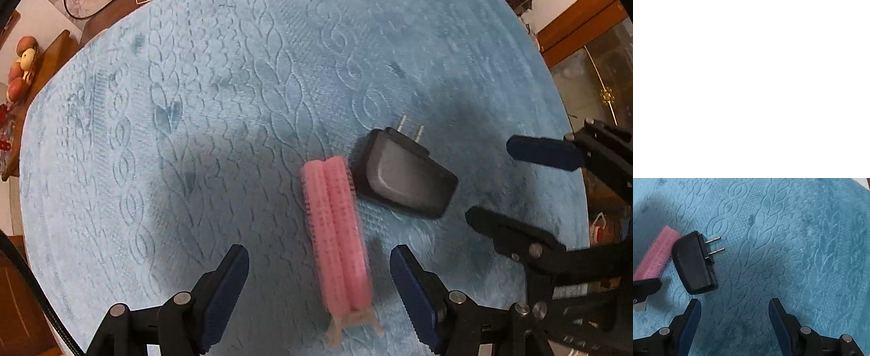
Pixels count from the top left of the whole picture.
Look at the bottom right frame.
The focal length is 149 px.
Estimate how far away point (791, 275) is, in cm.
14.2
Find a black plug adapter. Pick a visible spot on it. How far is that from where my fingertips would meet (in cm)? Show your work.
Where the fingertips would meet: pixel (736, 303), depth ≈ 12.9 cm
Black plug adapter: pixel (694, 263), depth ≈ 13.0 cm
Ahead = object depth − fingertip depth = 13.0 − 12.9 = 0.1 cm
Right of the fingertips ≈ -3.8 cm
Down from the fingertips ≈ -3.6 cm
Straight-line distance = √(ahead² + right² + down²) = √(0.1² + (-3.8)² + (-3.6)²) = 5.2 cm
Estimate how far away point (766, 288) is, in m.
0.142
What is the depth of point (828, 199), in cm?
15.7
